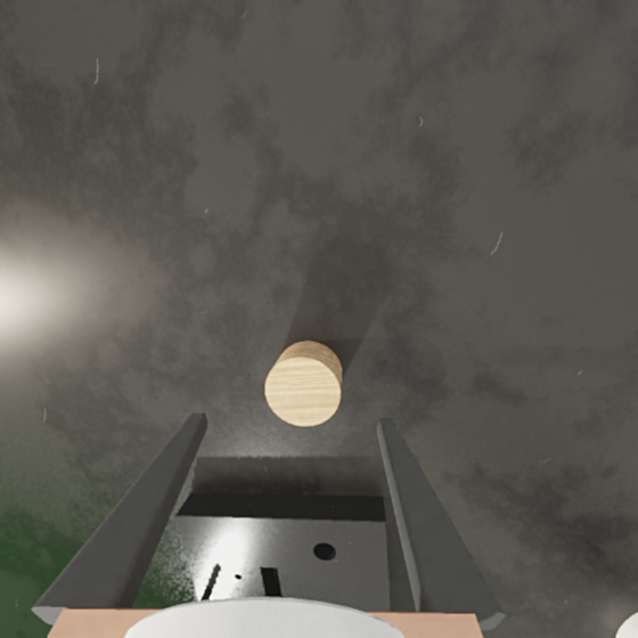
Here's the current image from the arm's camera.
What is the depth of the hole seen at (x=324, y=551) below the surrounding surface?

1.2 centimeters.

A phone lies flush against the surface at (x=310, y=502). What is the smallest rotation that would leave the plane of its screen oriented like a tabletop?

90°.

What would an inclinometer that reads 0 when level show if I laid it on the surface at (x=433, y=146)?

0°.

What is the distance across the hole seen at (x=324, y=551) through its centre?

1.8 centimeters.

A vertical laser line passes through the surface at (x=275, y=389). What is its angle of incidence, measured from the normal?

0°.

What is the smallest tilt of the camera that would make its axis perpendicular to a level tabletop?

16°.

